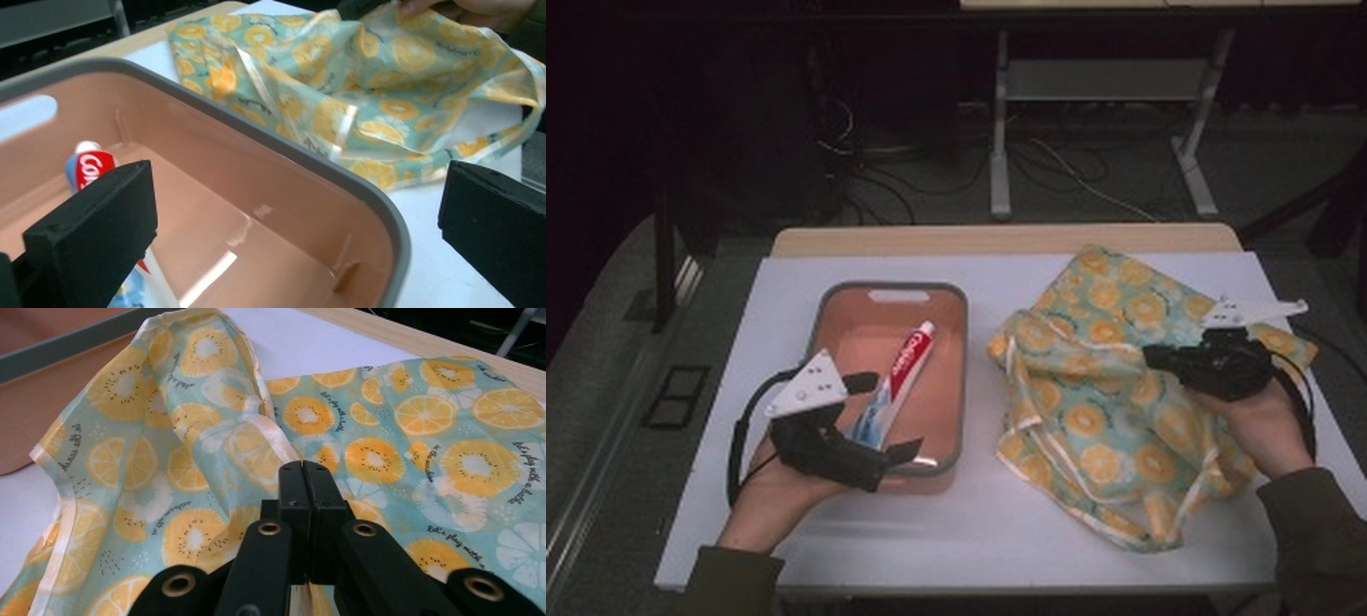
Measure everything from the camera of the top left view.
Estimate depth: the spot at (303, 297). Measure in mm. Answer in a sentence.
The spot at (303, 297) sits 200 mm from the camera.
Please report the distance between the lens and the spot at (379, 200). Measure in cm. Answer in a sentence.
The spot at (379, 200) has a depth from the camera of 15.2 cm.
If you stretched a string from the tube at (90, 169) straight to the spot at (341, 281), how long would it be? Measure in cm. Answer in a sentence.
The distance of the tube at (90, 169) from the spot at (341, 281) is about 18.9 cm.
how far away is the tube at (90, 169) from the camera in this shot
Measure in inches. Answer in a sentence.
In camera coordinates, the tube at (90, 169) has a depth of 8.2 in.
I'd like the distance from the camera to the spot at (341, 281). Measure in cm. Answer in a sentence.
The spot at (341, 281) has a depth from the camera of 19.2 cm.
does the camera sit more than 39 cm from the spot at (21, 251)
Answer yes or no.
no
